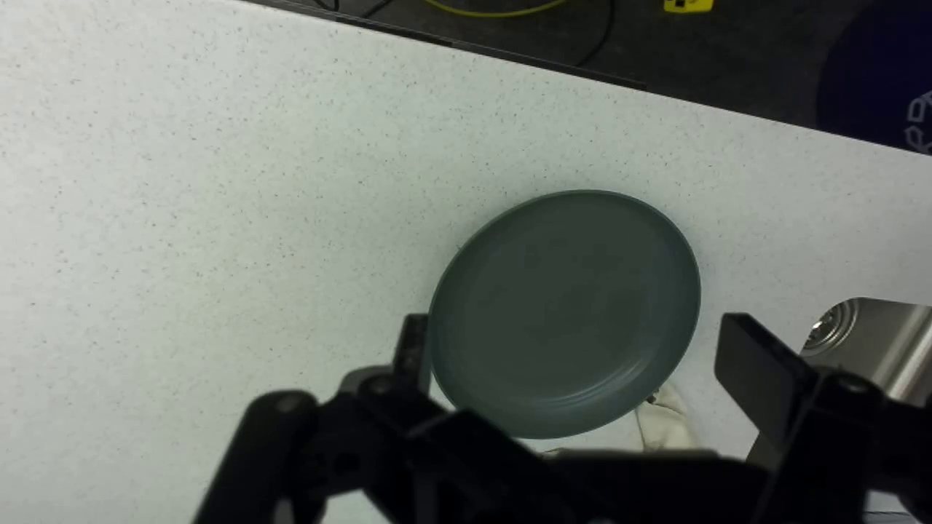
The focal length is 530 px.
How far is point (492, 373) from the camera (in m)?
0.520
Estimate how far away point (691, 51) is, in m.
1.325
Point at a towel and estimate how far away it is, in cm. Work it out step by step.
Position in the image: (664, 426)
Edge pixels: (638, 431), (686, 413)
Apparent size = √((686 - 638)² + (431 - 413)²) = 51 px
True size ≈ 5.3 cm
Distance = focal length · true size / apparent size = 530 · 5.3 / 51 = 55.1 cm
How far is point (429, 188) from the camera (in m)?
0.440
